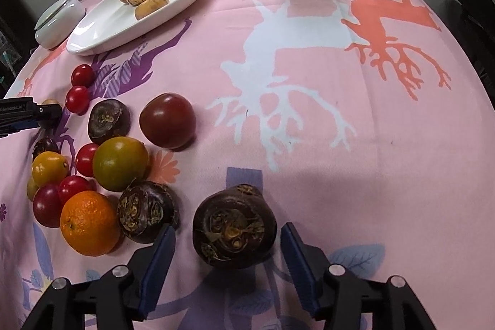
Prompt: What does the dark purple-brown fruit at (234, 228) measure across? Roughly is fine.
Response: 4 centimetres

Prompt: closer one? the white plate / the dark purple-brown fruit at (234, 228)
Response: the dark purple-brown fruit

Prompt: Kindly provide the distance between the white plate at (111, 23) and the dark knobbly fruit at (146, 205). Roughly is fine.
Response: 34 centimetres

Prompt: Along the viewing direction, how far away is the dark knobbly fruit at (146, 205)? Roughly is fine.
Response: 13 centimetres

